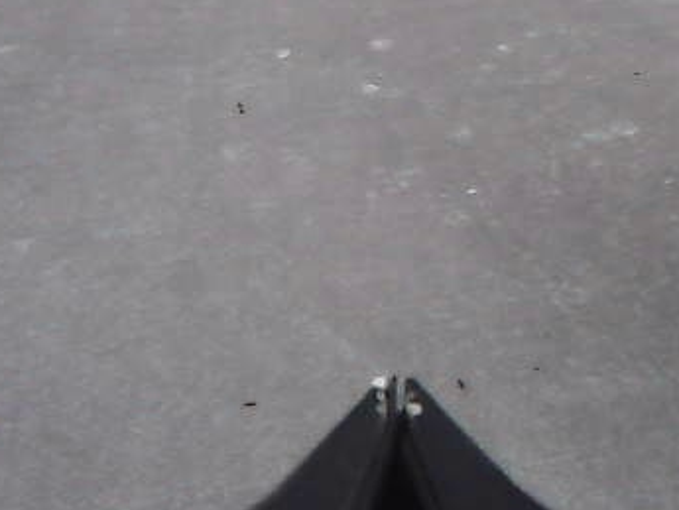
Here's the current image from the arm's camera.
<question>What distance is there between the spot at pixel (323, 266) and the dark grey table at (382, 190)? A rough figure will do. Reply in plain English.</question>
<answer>The 3D distance between the spot at pixel (323, 266) and the dark grey table at (382, 190) comes to 69 mm.</answer>
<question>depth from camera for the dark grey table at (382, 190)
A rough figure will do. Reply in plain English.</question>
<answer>Relative to the camera, the dark grey table at (382, 190) sits at a depth of 430 mm.</answer>
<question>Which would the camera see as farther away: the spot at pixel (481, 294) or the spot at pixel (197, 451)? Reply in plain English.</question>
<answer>Of the spot at pixel (481, 294) and the spot at pixel (197, 451), the one sitting further away is the spot at pixel (481, 294).</answer>
